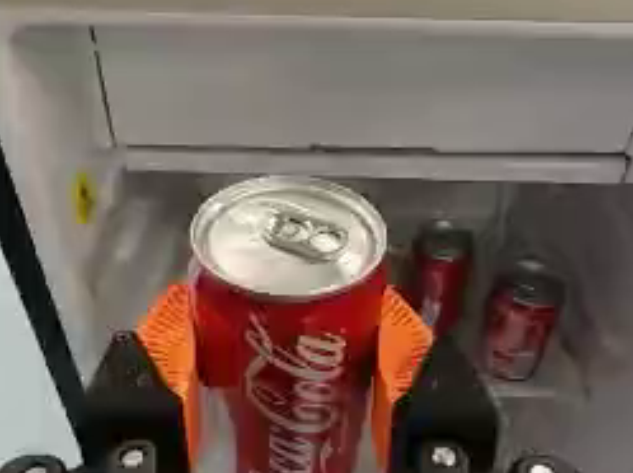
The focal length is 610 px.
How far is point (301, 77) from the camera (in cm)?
34.5
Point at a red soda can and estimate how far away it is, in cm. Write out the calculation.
Location: (527, 298)
Opposite edges: (485, 305), (551, 333)
Span in the image = sqrt((551 - 485)^2 + (333 - 305)^2) = 72 px
Real span ≈ 5.9 cm
Distance from the camera = focal length * real span / span in the image = 610 * 5.9 / 72 = 50.0 cm
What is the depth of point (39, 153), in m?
0.30
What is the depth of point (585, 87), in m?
0.36
